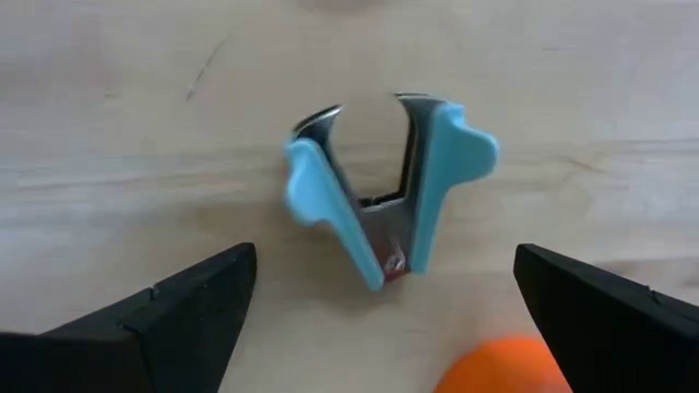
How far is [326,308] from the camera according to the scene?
0.12 m

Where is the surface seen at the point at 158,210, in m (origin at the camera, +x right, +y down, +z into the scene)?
(-0.058, 0.003, 0.105)

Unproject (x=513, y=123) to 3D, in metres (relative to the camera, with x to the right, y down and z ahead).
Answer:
(0.053, -0.025, 0.117)

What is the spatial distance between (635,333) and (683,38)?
0.12 m

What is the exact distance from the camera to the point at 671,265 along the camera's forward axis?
0.434ft

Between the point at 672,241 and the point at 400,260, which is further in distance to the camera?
the point at 672,241

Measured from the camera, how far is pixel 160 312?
6.3 centimetres

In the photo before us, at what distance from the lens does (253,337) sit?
0.374ft

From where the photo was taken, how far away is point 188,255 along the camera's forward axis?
4.25 inches

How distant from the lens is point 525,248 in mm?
98

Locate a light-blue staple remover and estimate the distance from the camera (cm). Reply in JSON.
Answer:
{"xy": [433, 175], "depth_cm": 9.3}

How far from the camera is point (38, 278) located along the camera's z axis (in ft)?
0.34

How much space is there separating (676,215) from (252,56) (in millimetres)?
159

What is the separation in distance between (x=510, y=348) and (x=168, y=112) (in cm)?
13.5

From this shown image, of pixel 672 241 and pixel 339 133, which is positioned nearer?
pixel 339 133

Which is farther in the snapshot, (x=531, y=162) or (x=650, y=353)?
(x=531, y=162)

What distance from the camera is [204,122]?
0.340 ft

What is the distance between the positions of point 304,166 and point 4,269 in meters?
0.10
